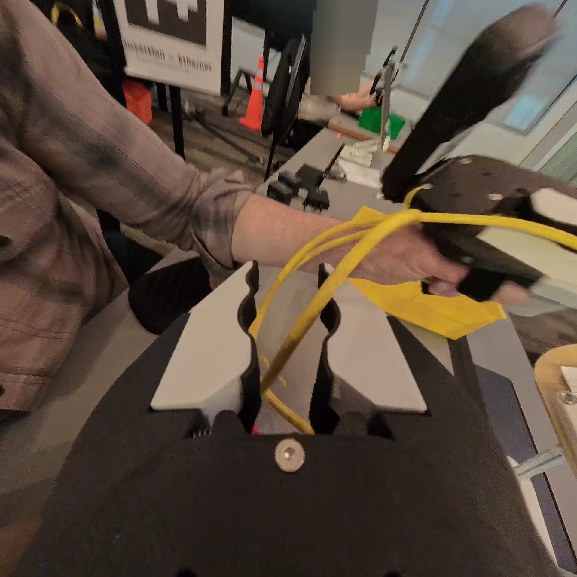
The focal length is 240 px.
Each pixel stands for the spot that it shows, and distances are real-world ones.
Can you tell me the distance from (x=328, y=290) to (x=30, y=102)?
12.08 inches

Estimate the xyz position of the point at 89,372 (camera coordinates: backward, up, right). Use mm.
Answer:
(-302, -105, -248)

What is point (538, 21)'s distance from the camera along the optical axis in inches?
4.30

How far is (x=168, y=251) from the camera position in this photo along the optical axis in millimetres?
1176

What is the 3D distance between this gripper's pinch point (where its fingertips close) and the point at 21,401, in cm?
30.5

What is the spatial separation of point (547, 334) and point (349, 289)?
2.588 metres

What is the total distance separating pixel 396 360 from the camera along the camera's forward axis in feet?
0.246

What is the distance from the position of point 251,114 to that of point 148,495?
12.727ft

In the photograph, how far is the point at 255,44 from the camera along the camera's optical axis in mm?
3800

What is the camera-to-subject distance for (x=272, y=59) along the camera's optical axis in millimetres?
3375

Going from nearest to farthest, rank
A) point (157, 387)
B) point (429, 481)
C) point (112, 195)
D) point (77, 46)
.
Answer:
point (429, 481) < point (157, 387) < point (112, 195) < point (77, 46)

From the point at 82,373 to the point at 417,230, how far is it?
0.405 metres

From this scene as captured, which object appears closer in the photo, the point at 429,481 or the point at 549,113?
the point at 429,481

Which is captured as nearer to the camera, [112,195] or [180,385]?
[180,385]

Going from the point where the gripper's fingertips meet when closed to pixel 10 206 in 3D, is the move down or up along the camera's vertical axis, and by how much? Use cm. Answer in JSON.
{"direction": "up", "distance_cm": 5.8}

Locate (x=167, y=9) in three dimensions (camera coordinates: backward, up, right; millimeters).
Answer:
(-488, 563, -243)

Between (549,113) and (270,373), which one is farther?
(549,113)

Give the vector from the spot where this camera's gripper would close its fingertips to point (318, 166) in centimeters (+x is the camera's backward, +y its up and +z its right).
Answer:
(-94.3, 53.5, 13.3)

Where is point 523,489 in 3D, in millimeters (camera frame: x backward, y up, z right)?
(-328, -273, 319)

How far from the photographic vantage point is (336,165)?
1.148m

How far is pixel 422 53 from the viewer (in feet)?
11.617

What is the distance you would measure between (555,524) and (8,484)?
2.049 ft

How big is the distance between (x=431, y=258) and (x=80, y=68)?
362mm

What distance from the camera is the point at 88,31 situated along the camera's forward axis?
3.589 feet

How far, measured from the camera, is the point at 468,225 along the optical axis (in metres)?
0.161

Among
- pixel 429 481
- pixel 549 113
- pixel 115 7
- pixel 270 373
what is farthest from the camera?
pixel 549 113

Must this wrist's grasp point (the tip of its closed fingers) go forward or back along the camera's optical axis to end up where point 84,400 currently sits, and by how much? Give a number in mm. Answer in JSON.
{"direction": "forward", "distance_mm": 130}
